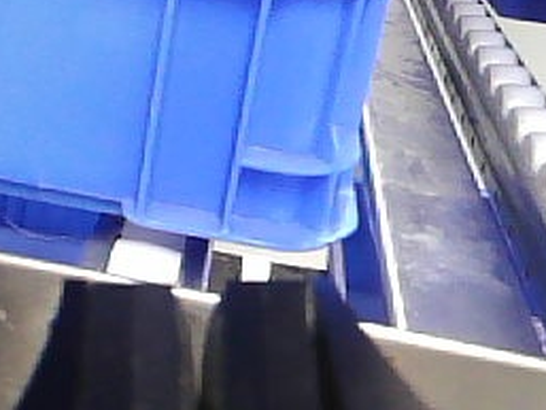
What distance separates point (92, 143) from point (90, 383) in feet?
0.740

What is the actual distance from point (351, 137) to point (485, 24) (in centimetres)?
34.6

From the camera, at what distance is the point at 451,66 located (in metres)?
0.628

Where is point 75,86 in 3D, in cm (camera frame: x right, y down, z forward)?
(-5.8, -3.5, 30.2)

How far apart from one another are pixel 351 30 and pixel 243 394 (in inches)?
8.64

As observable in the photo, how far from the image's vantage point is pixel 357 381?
93mm

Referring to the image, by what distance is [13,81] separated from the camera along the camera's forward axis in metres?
0.300

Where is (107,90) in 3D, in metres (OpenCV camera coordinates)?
(-0.049, -0.033, 0.303)

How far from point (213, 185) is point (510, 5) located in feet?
1.518

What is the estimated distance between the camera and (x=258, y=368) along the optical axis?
0.096 meters

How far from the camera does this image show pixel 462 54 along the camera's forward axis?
61.9 centimetres

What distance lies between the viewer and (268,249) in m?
0.327

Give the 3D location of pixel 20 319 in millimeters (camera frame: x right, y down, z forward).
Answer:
(-63, 29, 263)

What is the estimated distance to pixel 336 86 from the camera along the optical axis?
30.8cm

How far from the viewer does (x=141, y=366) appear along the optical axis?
9.4 centimetres

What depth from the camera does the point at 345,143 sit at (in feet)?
1.073

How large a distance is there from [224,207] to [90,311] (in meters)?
0.222

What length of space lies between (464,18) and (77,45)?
0.412 metres
